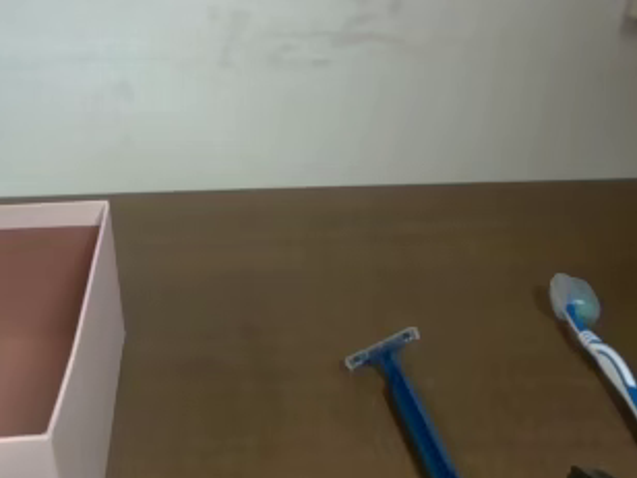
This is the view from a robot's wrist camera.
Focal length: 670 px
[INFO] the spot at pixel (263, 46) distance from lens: 57.4 cm
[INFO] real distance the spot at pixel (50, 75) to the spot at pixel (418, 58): 31.7 cm
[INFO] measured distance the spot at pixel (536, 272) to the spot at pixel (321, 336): 17.9 cm
